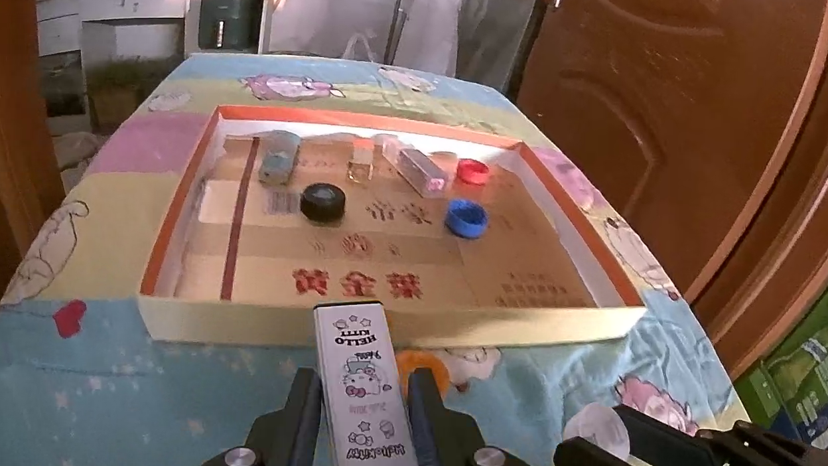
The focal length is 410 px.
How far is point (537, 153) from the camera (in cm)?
46.4
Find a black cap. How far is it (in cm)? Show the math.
Position in the image: (321, 202)
Edge pixels: (300, 202), (345, 202)
Size in pixels = 345 - 300 = 45 px
True size: about 3.0 cm
Distance = focal length * true size / size in pixels = 410 * 3.0 / 45 = 27.3 cm
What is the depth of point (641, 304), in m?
0.23
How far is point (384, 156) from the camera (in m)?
0.35
